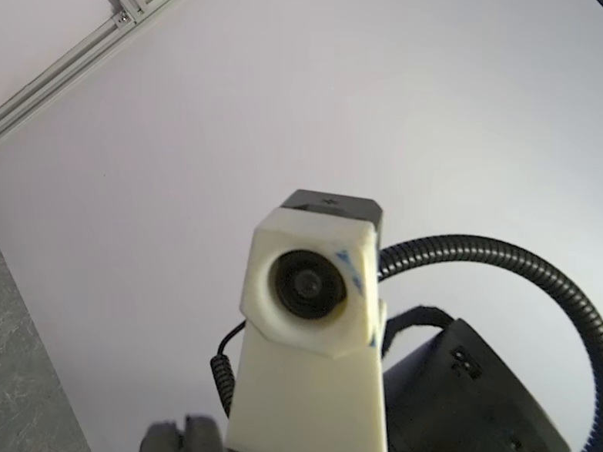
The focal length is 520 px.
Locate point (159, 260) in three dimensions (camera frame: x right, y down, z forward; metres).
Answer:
(-0.224, 0.051, 0.799)

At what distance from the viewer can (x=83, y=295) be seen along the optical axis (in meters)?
0.777

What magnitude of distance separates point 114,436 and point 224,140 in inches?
17.63

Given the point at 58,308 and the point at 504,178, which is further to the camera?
the point at 504,178

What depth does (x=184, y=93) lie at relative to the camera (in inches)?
32.43

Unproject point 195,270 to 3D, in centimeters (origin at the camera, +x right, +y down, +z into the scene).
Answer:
(-16.7, 6.4, 80.2)

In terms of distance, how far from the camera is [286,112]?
0.826m

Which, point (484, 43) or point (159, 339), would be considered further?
point (484, 43)

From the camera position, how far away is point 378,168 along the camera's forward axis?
825 mm

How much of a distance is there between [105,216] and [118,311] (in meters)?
0.142

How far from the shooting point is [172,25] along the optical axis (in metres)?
0.828

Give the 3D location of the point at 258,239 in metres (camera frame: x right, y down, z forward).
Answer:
(-0.013, 0.003, 0.144)

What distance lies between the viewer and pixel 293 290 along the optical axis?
0.153 m

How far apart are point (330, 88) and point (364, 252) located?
2.354 feet

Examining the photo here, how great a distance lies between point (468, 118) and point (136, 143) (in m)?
0.504

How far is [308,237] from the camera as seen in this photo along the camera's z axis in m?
0.144

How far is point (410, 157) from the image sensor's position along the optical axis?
0.828 m

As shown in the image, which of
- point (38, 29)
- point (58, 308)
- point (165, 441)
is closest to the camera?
point (165, 441)

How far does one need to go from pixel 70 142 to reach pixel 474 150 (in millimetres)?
627

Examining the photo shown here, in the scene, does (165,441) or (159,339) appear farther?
(159,339)

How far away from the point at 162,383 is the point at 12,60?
20.67 inches

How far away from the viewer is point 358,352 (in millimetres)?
153

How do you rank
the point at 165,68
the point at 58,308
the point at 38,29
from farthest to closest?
the point at 165,68 → the point at 58,308 → the point at 38,29
